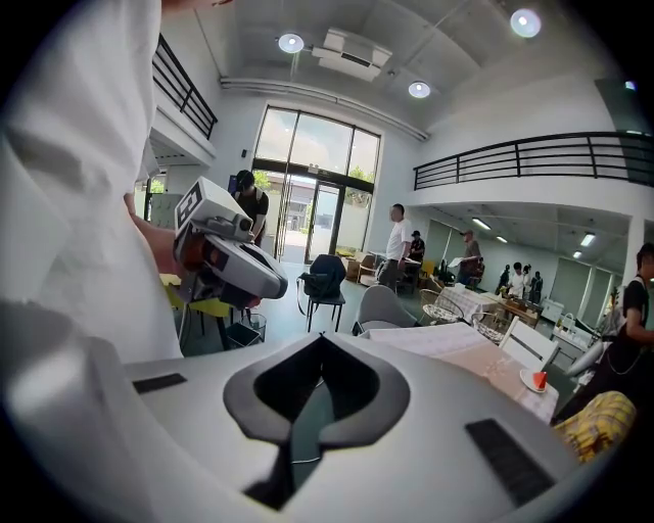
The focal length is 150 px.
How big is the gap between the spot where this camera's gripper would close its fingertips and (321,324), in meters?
1.912

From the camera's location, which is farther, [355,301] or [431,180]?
[431,180]

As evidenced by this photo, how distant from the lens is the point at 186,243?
0.136 metres

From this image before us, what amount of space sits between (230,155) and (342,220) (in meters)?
3.453

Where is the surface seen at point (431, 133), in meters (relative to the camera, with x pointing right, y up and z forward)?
(3.223, 3.865, 3.396)

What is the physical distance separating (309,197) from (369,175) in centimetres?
193.8

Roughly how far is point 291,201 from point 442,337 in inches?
164.19

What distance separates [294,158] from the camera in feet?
11.966

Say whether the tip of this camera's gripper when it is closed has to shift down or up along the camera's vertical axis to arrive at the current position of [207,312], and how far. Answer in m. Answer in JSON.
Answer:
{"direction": "down", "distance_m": 0.250}

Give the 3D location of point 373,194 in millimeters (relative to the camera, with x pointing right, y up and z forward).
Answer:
(1382, 1905, 4246)

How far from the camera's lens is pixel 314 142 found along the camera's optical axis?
3649 mm

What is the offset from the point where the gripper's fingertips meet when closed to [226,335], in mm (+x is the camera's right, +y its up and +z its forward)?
(-606, -415, 689)

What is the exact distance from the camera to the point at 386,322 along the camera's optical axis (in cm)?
109.0

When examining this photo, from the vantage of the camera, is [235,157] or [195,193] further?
[235,157]

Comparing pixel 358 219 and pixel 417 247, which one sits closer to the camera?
pixel 417 247

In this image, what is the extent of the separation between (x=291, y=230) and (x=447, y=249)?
216.06 inches

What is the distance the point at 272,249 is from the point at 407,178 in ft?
14.895

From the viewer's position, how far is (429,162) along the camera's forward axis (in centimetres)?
355.2

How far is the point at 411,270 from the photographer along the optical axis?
348.3 centimetres

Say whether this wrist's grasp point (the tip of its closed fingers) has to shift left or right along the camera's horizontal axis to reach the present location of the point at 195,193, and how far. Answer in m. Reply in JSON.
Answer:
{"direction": "left", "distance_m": 0.152}

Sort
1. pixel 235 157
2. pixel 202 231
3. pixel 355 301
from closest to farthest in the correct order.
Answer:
pixel 202 231 < pixel 355 301 < pixel 235 157

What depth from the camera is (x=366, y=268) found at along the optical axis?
3.605m

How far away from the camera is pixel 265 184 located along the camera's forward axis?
367.4 cm

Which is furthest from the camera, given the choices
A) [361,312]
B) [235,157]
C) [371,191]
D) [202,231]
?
[371,191]

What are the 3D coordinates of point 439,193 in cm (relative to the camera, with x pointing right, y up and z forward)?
(288.9, 167.8, 325.0)

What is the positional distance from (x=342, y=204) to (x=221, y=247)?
4417mm

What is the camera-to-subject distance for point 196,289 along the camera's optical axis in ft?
0.483
